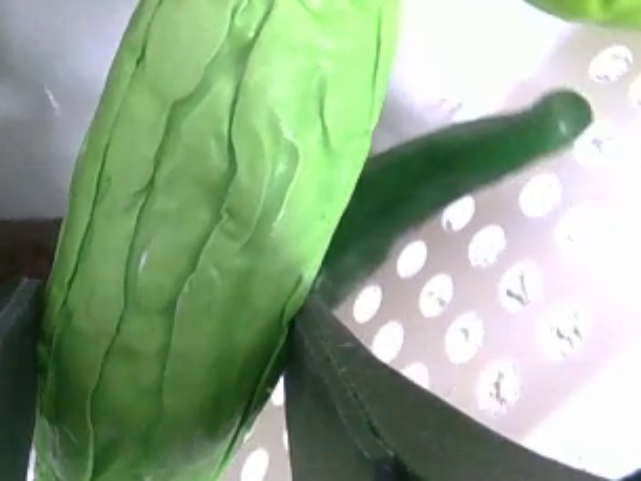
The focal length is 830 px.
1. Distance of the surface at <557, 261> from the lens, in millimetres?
164 mm
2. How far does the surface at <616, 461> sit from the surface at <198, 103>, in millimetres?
211 mm
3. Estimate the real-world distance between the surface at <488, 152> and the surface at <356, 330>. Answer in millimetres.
51 mm
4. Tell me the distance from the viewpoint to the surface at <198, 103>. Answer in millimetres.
109 mm
